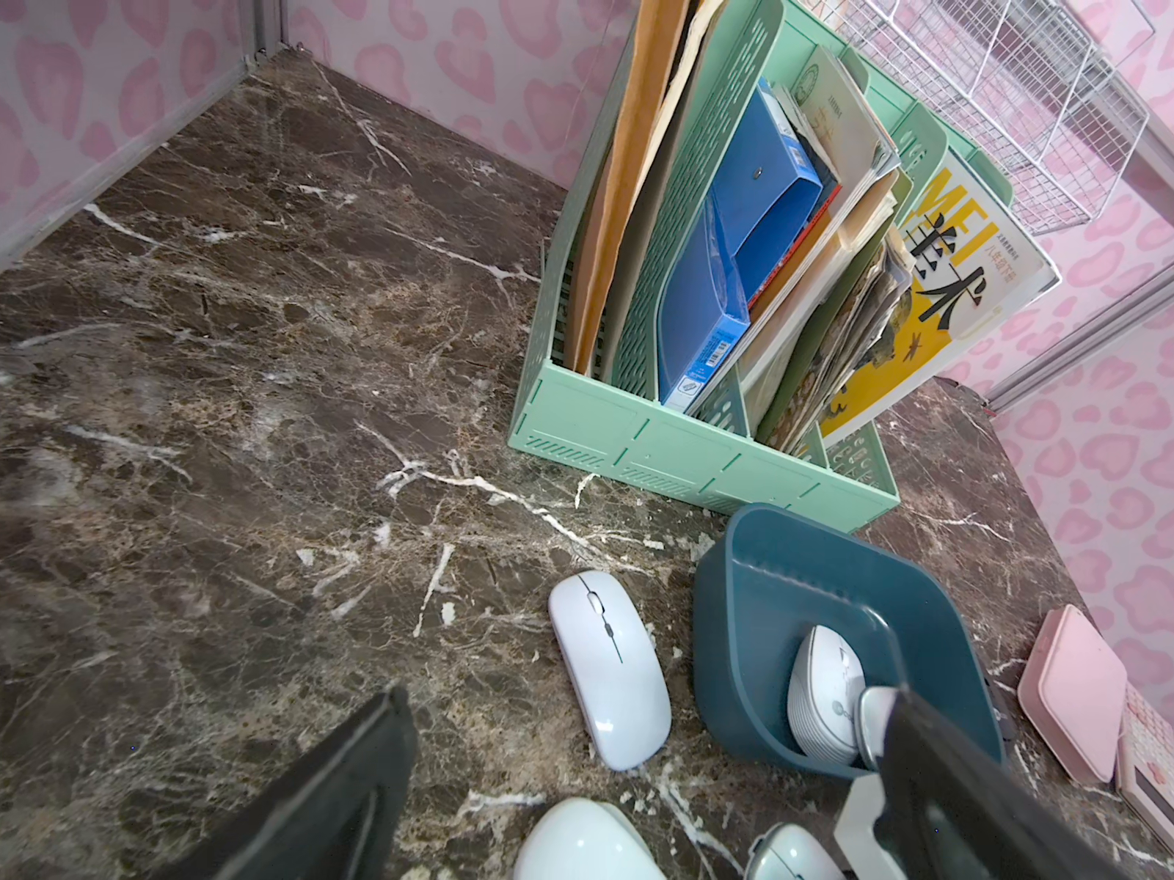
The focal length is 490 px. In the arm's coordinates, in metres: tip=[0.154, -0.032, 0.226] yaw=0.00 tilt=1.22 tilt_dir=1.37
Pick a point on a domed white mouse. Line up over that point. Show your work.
Domed white mouse: pixel (799, 848)
Spot straight below the gripper: (438, 818)
Gap right in the picture ≈ 0.164 m
Gap up in the picture ≈ -0.011 m
Picture right, in the arm's axes = (cos(yaw), sin(yaw)) = (cos(0.00), sin(0.00)) = (1.000, 0.000)
Picture up, in the arm's axes = (-sin(yaw), cos(yaw)) = (0.000, 1.000)
Move = gap right * picture right + gap up * picture up = 0.164 * (1.000, 0.000) + (-0.011) * (0.000, 1.000) = (0.164, -0.011) m
Goal = tip + move = (0.154, -0.032) + (0.164, -0.011) = (0.318, -0.043) m
Distance to move = sqrt(0.164^2 + (-0.011)^2) = 0.164 m
Lined up to begin with (within 0.02 m)? 0.164 >= 0.02, so no
